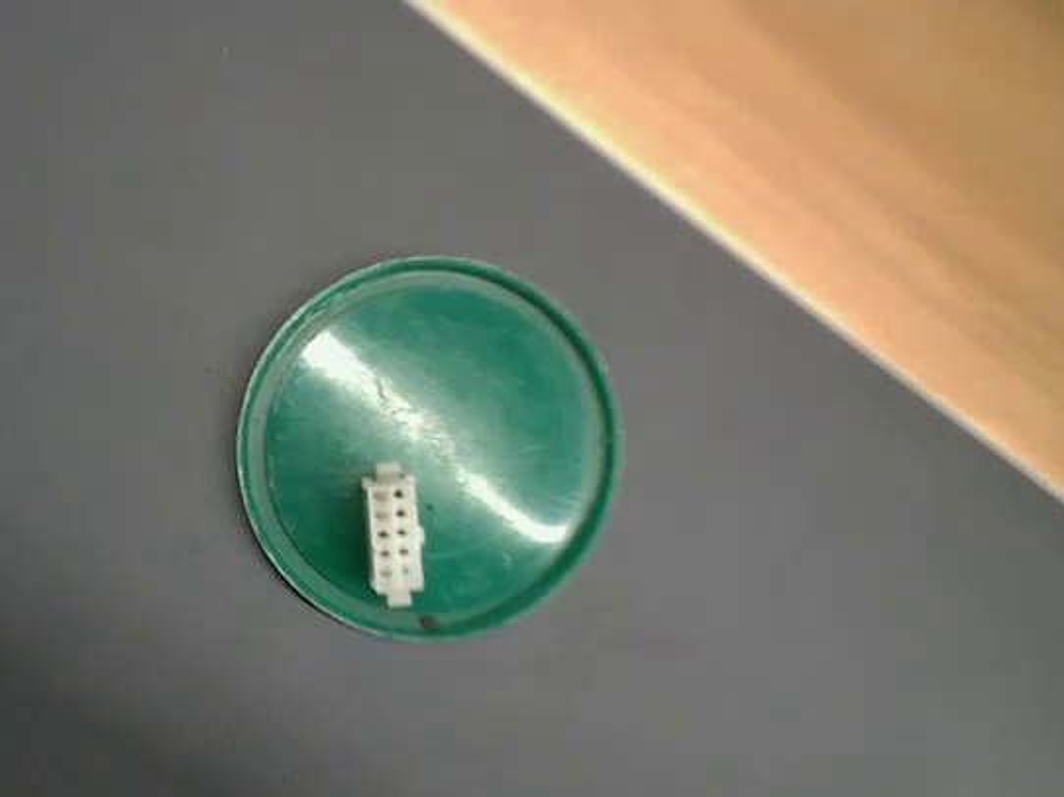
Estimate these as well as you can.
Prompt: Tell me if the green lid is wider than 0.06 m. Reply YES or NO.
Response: YES

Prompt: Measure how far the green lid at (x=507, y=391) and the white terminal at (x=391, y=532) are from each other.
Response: 0.05 m

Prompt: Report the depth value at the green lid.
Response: 0.29 m

